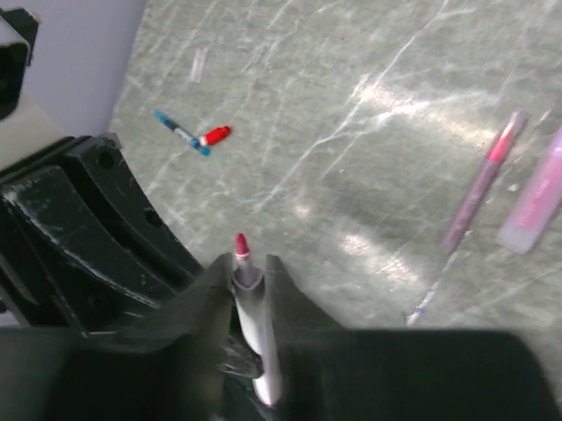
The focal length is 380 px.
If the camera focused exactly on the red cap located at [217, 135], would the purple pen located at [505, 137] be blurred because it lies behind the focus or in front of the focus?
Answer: In front of the focus.
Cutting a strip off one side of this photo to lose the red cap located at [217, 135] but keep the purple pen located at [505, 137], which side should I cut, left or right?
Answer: Left.
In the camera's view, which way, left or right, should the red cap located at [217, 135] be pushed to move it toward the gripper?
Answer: Right.
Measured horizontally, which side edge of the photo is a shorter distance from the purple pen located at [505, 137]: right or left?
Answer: Right.
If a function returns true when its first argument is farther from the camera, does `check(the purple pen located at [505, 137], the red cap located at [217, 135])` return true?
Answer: No.
